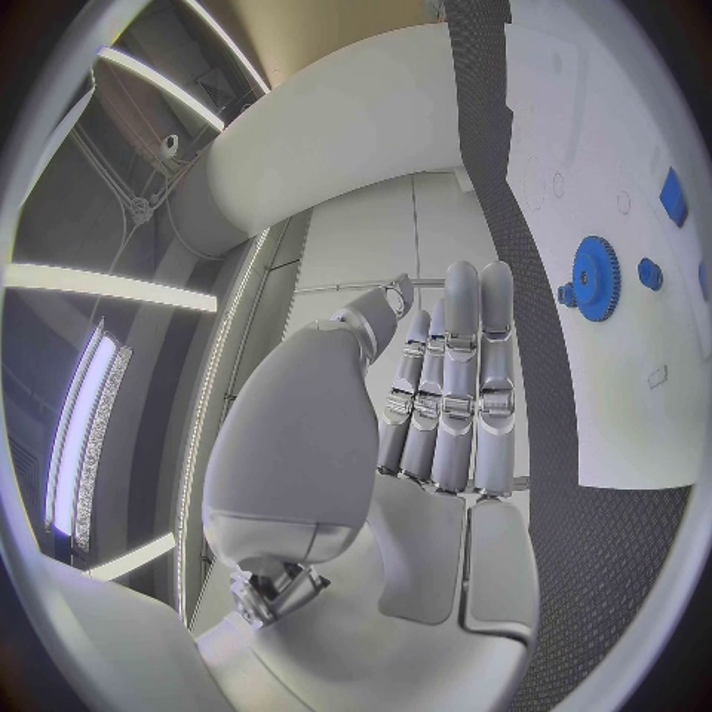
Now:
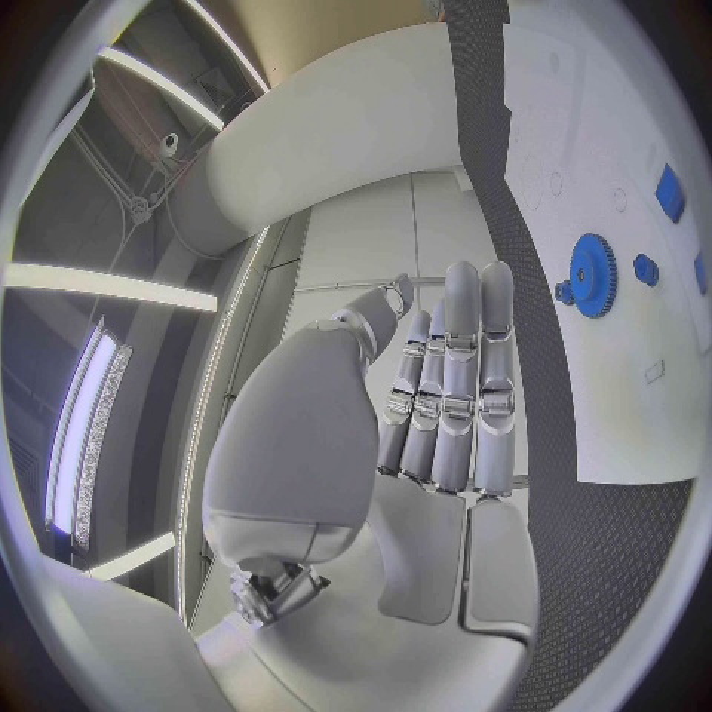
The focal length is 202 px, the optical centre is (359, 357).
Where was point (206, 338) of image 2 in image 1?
[207, 340]
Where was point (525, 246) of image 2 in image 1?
[527, 248]
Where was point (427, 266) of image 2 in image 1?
[428, 267]
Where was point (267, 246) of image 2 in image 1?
[267, 248]
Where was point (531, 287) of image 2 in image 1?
[533, 288]
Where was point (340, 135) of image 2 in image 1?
[340, 136]
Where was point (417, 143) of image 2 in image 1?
[418, 144]
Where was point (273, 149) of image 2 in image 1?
[274, 150]
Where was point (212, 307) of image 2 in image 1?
[213, 308]
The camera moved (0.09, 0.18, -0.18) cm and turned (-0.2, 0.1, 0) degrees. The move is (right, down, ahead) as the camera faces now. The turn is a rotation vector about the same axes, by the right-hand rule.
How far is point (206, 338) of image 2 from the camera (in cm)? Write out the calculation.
Match in image 1: (207, 340)
Lens distortion: too large to triangulate
Depth by eye ≈ 131.3 cm
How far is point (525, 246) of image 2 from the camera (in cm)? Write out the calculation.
Match in image 1: (527, 248)
Lens distortion: too large to triangulate
Depth by eye ≈ 23.6 cm
